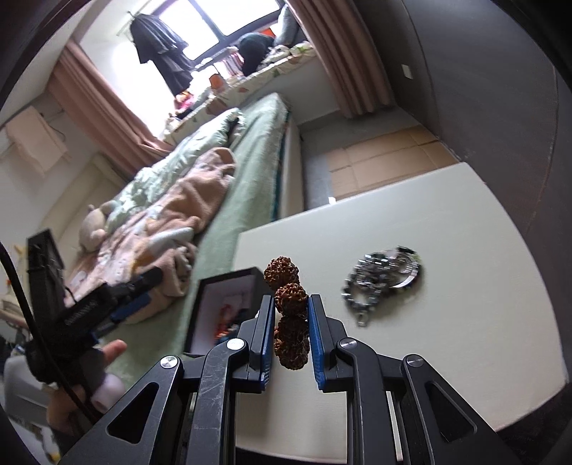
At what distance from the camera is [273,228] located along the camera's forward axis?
387 millimetres

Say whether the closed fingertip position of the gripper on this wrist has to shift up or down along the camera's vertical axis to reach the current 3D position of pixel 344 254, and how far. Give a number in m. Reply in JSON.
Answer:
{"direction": "up", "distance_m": 0.025}

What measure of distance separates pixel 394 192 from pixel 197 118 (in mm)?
1828

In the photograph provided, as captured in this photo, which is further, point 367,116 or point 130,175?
point 130,175

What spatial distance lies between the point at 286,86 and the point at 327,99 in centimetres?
33.3

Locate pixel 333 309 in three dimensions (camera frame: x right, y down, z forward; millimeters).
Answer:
(51, 75, 248)

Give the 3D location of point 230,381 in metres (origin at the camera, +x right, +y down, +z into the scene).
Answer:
(-0.020, 0.046, 0.062)

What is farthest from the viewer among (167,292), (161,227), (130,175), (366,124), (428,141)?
(130,175)

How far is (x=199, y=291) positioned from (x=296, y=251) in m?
0.156

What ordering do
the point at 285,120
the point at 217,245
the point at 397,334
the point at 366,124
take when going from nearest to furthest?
1. the point at 397,334
2. the point at 217,245
3. the point at 285,120
4. the point at 366,124

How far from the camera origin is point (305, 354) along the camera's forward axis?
0.377 ft

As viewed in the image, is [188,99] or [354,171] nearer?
[354,171]

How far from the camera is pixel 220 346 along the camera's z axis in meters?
0.075

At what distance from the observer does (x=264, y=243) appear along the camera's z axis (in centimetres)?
37.4

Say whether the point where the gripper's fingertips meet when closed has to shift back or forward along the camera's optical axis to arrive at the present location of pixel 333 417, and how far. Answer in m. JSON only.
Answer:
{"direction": "forward", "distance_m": 0.039}

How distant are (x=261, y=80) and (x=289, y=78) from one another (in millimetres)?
210

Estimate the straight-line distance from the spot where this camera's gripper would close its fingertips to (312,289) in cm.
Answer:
15.3

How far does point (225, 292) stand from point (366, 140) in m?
1.285

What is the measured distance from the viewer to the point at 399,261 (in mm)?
237

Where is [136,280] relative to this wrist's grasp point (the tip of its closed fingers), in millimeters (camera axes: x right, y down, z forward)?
(-131, -7, 24)

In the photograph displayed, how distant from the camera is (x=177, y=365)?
0.200 ft

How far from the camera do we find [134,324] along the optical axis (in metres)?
0.430

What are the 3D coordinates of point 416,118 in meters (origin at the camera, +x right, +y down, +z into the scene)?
(0.832, -0.832, 1.085)

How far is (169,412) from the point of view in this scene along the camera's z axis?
0.141 ft

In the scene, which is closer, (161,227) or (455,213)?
(455,213)

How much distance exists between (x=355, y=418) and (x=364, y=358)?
0.092ft

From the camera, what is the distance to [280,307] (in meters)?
0.117
